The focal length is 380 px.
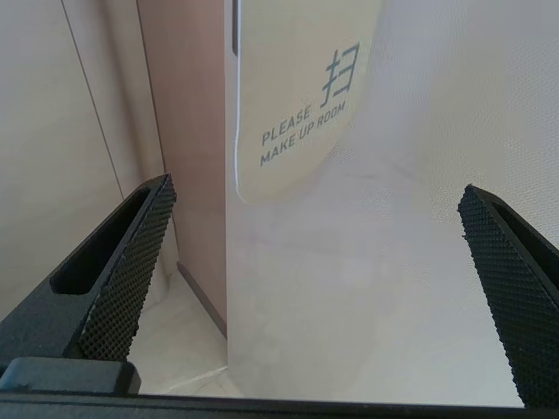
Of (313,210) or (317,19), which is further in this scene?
(313,210)

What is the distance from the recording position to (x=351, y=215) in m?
0.291

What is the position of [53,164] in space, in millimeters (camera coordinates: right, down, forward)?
(-371, -74, 614)

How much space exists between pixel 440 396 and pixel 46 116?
62.2cm

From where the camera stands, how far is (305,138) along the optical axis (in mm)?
189

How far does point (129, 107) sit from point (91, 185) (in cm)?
16.1

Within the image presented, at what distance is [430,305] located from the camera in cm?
26.9

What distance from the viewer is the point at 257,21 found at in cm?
11.9

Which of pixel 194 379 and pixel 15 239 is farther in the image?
pixel 194 379

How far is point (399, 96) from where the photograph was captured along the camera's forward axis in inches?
8.19

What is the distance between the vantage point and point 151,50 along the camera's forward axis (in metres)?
0.636

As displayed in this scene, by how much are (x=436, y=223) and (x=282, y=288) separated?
10.43 inches

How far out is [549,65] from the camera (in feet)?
0.485

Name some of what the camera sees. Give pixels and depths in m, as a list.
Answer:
- sign (299,99): 0.164 m

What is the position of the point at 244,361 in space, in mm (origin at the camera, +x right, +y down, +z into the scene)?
(-74, 323, 795)

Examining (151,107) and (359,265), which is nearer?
(359,265)

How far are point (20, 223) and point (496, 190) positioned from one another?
71.0cm

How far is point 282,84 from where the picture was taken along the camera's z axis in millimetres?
147
